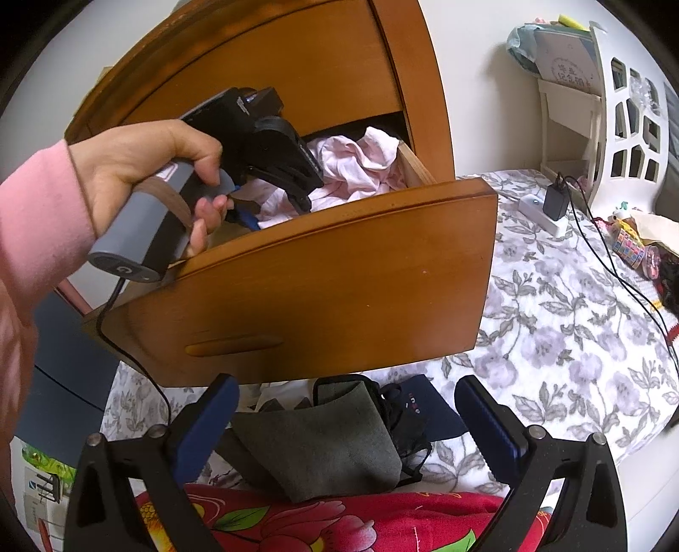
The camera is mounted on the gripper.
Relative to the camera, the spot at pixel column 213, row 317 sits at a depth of 16.3 centimetres.
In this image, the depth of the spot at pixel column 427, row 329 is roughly 17.6 centimetres.
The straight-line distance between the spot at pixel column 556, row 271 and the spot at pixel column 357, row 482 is 44.5 centimetres.
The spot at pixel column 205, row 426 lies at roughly 7.6 centimetres from the camera.
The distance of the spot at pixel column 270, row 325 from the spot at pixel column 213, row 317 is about 4.1 centimetres.
